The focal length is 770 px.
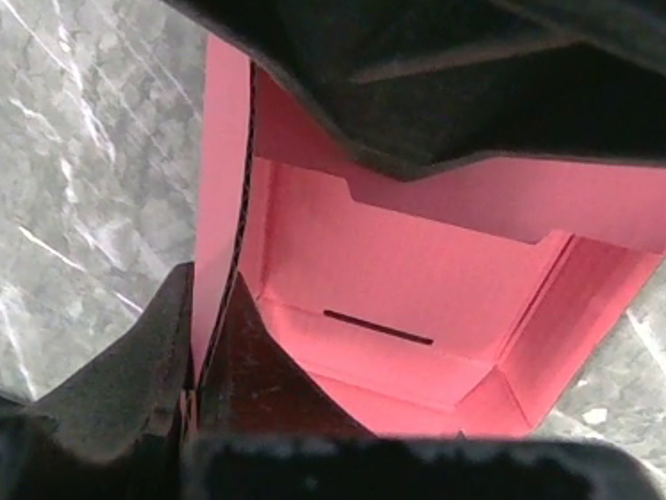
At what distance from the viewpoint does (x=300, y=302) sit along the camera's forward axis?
0.742 ft

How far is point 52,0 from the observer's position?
0.653 ft

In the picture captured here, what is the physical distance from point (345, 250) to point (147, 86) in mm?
72

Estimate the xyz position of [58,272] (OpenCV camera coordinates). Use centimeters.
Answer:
(-10.2, 0.8, 27.7)

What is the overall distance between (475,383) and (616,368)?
0.133 ft

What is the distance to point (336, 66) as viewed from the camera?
0.306ft

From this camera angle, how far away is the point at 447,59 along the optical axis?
0.074 meters

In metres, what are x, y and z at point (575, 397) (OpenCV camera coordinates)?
(0.073, 0.044, 0.249)

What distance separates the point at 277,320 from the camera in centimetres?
23.1

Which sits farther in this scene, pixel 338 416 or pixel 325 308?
pixel 325 308

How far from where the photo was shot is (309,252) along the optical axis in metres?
0.213

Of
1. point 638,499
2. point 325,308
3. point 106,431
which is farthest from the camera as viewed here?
point 325,308

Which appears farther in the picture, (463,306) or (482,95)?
(463,306)

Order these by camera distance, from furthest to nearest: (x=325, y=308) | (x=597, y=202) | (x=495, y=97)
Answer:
(x=325, y=308) > (x=597, y=202) > (x=495, y=97)

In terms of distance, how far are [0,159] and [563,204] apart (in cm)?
19.0

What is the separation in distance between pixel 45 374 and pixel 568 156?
0.953 feet

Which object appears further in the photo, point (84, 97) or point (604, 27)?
point (84, 97)

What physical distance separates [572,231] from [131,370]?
2.95 inches

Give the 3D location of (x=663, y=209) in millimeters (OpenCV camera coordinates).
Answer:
(52, -7, 127)

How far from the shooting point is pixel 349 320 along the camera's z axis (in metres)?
0.229

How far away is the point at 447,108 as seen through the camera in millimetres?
99

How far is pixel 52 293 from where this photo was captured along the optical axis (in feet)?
0.940

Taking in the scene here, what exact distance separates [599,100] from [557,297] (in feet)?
0.413
